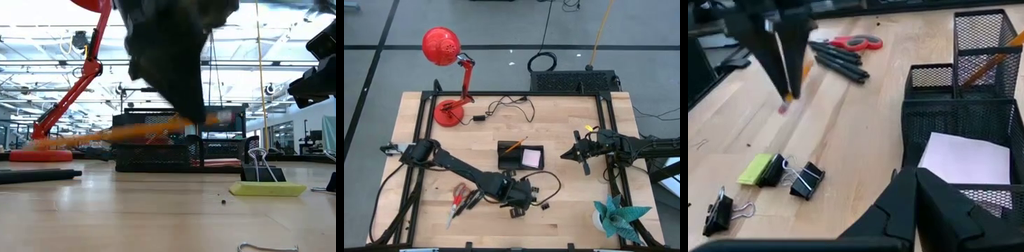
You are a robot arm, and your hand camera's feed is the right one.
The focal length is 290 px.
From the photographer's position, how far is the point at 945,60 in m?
0.446

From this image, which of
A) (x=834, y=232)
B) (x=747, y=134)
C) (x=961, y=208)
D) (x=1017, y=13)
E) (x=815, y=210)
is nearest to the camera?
(x=961, y=208)

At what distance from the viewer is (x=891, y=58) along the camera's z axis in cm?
48.5

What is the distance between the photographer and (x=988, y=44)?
31.6cm

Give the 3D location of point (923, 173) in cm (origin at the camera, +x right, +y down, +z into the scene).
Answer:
(2.2, 1.6, 9.3)

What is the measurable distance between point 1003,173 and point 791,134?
241mm

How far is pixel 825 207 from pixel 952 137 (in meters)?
0.137

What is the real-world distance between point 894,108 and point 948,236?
0.315 meters

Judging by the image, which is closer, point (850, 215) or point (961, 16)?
point (850, 215)

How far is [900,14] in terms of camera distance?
65.2 cm

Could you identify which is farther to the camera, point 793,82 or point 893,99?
point 893,99

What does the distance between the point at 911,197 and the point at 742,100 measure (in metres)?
0.421

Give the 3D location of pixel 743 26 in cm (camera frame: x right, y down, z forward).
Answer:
(-10.0, -8.9, 27.1)

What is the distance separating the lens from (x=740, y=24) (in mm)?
270

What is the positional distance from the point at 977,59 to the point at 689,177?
32.0 centimetres

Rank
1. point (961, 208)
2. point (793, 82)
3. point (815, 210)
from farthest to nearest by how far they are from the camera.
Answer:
point (793, 82), point (815, 210), point (961, 208)

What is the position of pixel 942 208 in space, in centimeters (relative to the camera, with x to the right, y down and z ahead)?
(2.1, 2.0, 6.8)

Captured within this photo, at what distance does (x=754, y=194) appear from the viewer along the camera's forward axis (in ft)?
0.970

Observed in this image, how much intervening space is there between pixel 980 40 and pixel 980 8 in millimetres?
358

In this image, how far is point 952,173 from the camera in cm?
24.7

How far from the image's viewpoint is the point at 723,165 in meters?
0.339

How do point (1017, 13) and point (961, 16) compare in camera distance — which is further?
point (1017, 13)

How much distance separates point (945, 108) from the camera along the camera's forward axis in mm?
268
